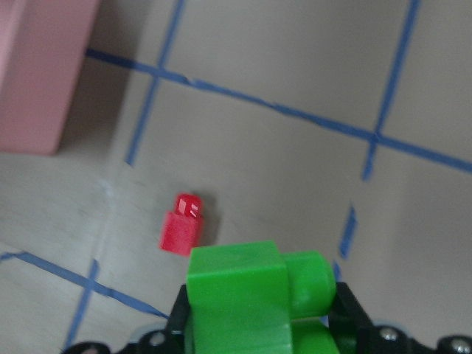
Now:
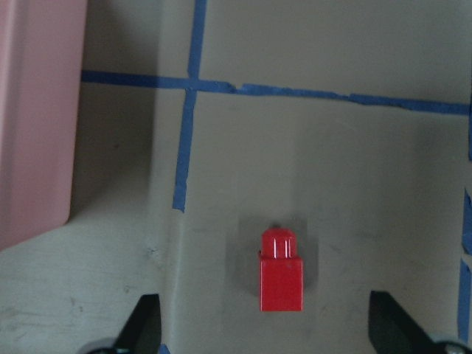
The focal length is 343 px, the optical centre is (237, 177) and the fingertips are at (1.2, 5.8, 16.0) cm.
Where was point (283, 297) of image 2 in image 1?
[177, 243]
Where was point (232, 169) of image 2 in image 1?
[172, 143]
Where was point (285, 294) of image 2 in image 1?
[180, 241]
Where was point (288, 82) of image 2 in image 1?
[227, 84]
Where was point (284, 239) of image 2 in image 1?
[191, 202]
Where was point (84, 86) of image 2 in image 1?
[86, 60]
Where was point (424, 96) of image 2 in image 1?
[334, 116]
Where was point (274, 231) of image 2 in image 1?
[186, 195]
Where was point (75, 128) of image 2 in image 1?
[71, 86]
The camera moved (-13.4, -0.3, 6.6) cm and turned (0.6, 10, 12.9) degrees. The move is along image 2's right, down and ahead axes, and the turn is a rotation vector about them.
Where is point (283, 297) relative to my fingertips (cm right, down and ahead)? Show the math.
Same point in image 1: (177, 243)
Lens distortion: small
Without the rotation = (177, 243) rotated by (-0.6, -10, -12.9) degrees = (131, 269)
Parallax in x = 131 - 283 = -152 px
Pixels from centre = 131 - 237 = -106 px
Depth = (focal length * move right - pixels from centre * move ahead) / parallax = (343 * (-13.4) - (-106) * 6.6) / (-152) = (-4596.2 - (-699.6)) / (-152) = -3896.6 / (-152) = 25.6 cm
Right of the camera = (x - centre x) * depth / focal length = (283 - 237) * 25.6 / 343 = 3.4 cm
Down from the camera = (y - centre y) * depth / focal length = (297 - 177) * 25.6 / 343 = 9.0 cm
Offset = (right, down, depth) - fingertips = (3.4, 9.0, 25.6) - (1.2, 5.8, 16.0) = (2.2, 3.2, 9.6) cm
Between the fingers? no
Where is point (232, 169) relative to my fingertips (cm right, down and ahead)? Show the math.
Same point in image 1: (172, 143)
Lens distortion: small
Without the rotation = (172, 143) rotated by (-0.6, -10, -12.9) degrees = (102, 168)
Parallax in x = 102 - 232 = -130 px
Pixels from centre = 102 - 237 = -135 px
Depth = (focal length * move right - pixels from centre * move ahead) / parallax = (343 * (-13.4) - (-135) * 6.6) / (-130) = (-4596.2 - (-891)) / (-130) = -3705.2 / (-130) = 28.5 cm
Right of the camera = (x - centre x) * depth / focal length = (232 - 237) * 28.5 / 343 = -0.4 cm
Down from the camera = (y - centre y) * depth / focal length = (169 - 177) * 28.5 / 343 = -0.7 cm
Offset = (right, down, depth) - fingertips = (-0.4, -0.7, 28.5) - (1.2, 5.8, 16.0) = (-1.6, -6.5, 12.5) cm
Between the fingers? no
